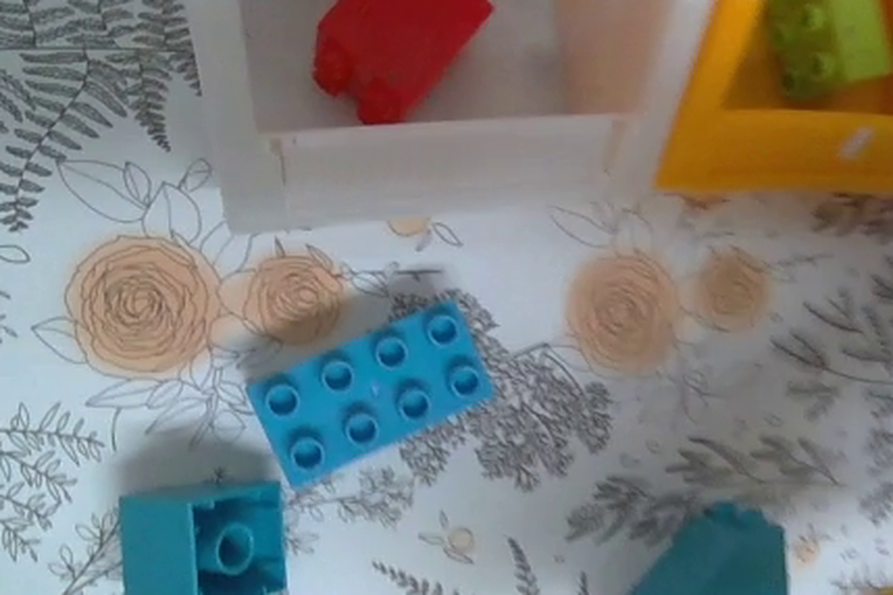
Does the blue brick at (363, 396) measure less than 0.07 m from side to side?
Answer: yes
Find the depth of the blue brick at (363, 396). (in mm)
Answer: about 228 mm
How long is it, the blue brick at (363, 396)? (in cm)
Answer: about 6.3 cm
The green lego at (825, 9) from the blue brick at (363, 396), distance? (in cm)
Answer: about 19.3 cm
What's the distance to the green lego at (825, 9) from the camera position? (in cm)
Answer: about 26.2 cm
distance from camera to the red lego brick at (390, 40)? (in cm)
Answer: about 21.7 cm
